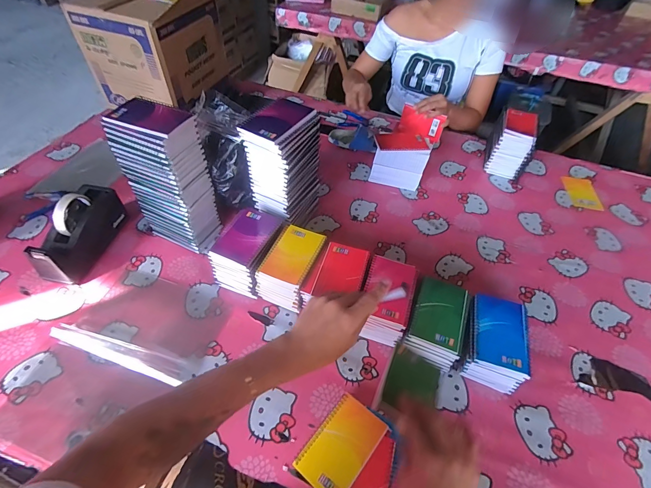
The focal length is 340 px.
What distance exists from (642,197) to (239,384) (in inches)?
47.92

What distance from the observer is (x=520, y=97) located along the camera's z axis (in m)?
2.191

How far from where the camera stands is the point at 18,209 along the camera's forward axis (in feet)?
2.709

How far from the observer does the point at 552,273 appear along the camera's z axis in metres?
0.772

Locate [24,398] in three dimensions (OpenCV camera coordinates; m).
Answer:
(-0.490, 0.252, 0.550)

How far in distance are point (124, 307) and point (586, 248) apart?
1064 mm

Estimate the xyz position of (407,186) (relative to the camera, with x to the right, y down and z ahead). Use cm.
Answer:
(22.5, -15.8, 92.8)

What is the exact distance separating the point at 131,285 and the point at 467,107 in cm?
112.0

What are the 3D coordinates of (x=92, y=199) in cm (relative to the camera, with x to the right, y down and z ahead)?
(-51.4, -9.9, 74.4)

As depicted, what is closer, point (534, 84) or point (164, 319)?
point (164, 319)

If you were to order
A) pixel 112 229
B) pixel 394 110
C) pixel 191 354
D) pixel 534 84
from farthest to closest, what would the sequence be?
pixel 534 84, pixel 394 110, pixel 112 229, pixel 191 354

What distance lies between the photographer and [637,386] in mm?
616

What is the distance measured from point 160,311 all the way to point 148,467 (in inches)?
14.30

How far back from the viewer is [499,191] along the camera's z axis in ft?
3.131

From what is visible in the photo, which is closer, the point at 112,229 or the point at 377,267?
the point at 377,267

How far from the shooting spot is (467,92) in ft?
3.732

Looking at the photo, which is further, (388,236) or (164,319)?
(388,236)

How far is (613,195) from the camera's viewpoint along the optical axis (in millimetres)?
972

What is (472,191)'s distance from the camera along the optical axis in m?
0.945

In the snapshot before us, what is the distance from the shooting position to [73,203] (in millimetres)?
687

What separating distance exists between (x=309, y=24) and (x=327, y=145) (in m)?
1.395

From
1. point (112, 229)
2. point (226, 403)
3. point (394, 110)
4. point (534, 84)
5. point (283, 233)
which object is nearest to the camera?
point (226, 403)

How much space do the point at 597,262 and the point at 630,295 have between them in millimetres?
97
